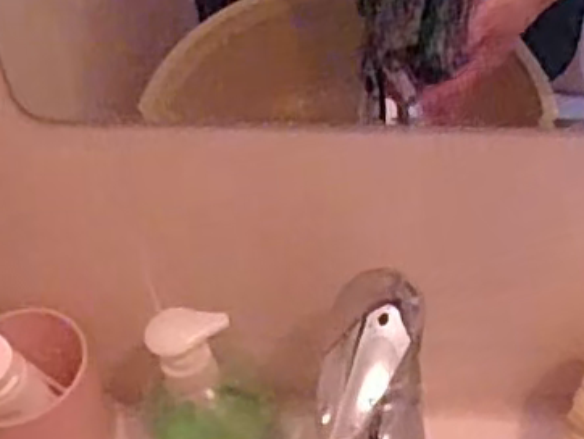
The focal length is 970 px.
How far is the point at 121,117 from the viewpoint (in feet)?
3.17

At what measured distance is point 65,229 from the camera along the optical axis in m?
0.64

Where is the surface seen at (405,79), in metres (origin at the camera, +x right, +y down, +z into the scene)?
(0.090, -0.110, 0.764)

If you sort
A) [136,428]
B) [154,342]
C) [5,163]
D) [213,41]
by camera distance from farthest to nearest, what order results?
1. [213,41]
2. [136,428]
3. [5,163]
4. [154,342]

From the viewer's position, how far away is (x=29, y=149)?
2.054 feet

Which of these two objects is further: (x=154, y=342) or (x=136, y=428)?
(x=136, y=428)

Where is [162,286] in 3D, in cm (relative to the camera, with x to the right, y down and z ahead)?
(-8.6, 4.5, 65.0)

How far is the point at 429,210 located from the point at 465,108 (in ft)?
0.53

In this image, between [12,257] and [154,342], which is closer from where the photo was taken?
[154,342]

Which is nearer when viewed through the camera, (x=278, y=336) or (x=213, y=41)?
(x=278, y=336)

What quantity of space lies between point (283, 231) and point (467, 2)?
25.9 cm

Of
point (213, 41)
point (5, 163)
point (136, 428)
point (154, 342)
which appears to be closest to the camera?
point (154, 342)

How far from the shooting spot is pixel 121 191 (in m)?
0.64

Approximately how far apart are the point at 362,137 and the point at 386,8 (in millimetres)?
169

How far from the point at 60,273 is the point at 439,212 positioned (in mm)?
256

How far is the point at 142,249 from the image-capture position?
64.7 cm

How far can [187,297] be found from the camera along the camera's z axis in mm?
651

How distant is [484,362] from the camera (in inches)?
26.34

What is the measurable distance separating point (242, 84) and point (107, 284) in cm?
34.9

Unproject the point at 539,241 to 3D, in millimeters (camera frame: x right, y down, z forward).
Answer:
(175, 15, 676)

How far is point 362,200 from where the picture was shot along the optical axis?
2.085 feet

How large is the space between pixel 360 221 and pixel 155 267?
138 millimetres

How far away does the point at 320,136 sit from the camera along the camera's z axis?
0.63m
